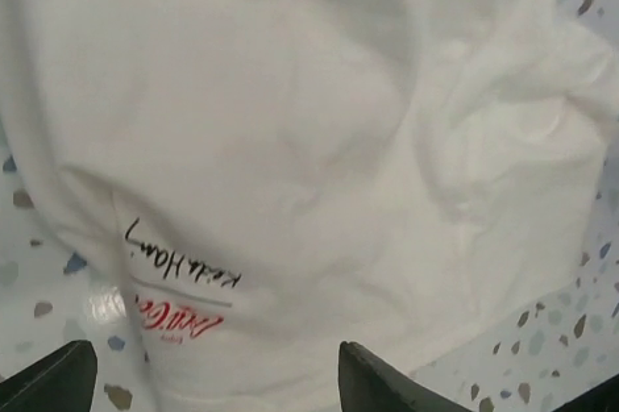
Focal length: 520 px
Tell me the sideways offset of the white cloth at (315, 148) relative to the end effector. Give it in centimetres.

right 4.6

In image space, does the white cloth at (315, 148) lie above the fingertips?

yes

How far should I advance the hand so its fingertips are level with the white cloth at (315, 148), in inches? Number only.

5.4

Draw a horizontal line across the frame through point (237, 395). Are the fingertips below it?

no

